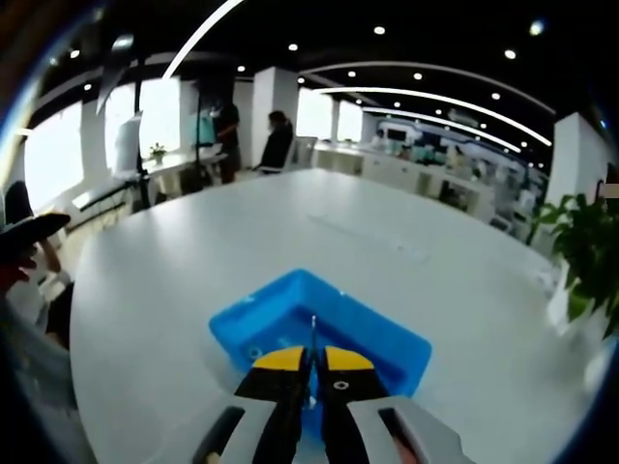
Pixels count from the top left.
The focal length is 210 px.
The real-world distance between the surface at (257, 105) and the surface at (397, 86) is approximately 2.99 meters.
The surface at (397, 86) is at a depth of 3.15 meters.
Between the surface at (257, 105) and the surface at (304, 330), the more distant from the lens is the surface at (257, 105).
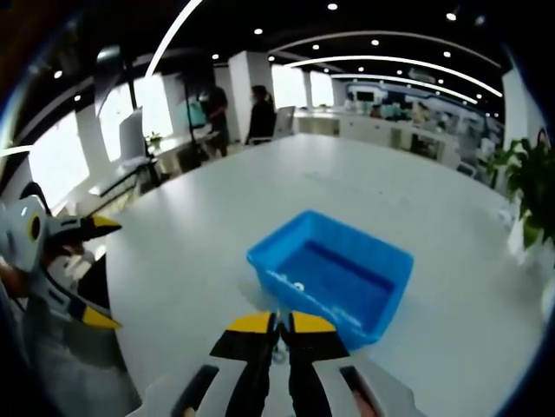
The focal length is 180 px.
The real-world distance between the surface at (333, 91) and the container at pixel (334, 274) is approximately 5.95 meters.
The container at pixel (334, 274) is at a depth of 0.24 meters.
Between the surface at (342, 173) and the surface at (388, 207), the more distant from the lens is the surface at (342, 173).
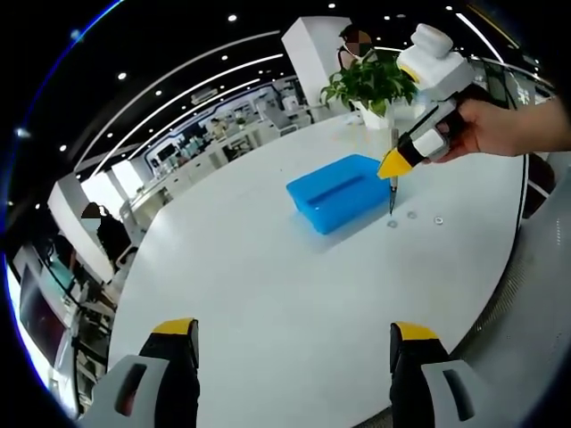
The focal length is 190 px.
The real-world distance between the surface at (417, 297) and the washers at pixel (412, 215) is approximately 0.14 meters.
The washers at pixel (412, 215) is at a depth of 0.26 meters.
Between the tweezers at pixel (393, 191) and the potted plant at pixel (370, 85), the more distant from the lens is the potted plant.
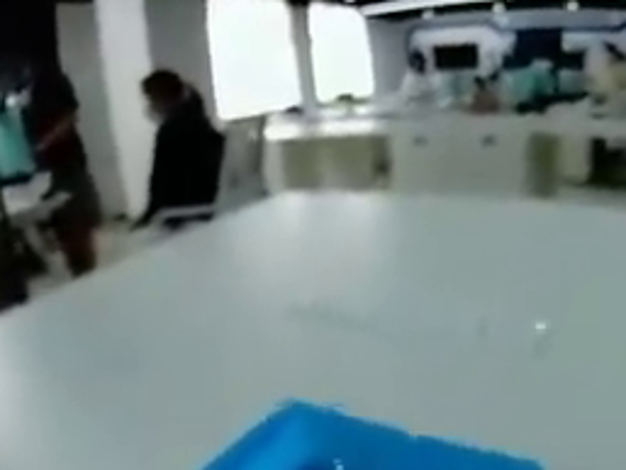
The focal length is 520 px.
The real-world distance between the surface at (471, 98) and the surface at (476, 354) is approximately 4.49 meters.
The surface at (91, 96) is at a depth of 4.07 meters.
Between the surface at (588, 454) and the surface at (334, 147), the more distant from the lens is the surface at (334, 147).
